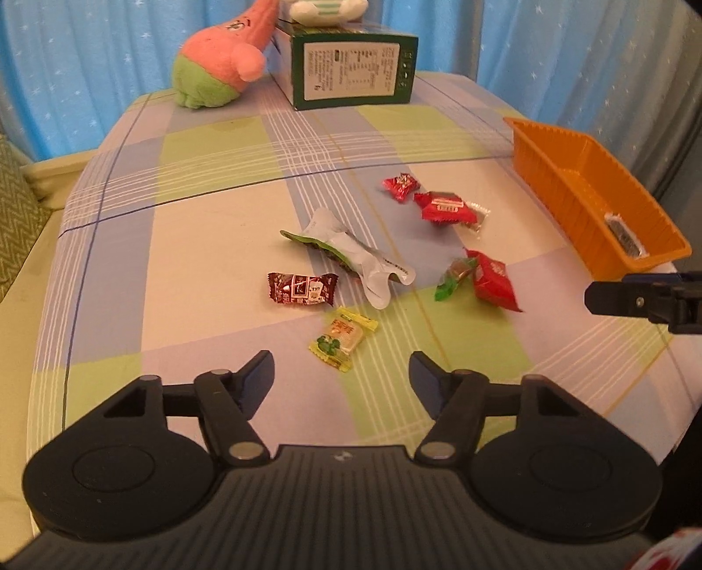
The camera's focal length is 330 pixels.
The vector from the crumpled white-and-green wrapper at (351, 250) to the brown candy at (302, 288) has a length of 4.9 centimetres.
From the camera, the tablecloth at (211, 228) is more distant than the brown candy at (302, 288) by 5.2 centimetres.
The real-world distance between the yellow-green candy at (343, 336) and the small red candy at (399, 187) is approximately 18.0 centimetres.
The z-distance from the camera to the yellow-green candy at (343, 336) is 22.0 centimetres.
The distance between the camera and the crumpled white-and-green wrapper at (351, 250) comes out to 25.4 centimetres.
